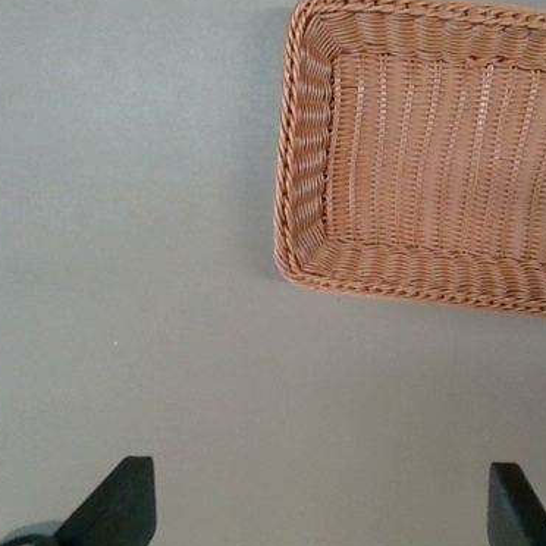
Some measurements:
The arm brings its fingertips to the brown basket @ (482, 154) by translating the gripper 12.4 centimetres right, 14.4 centimetres up and 37.7 centimetres forward.
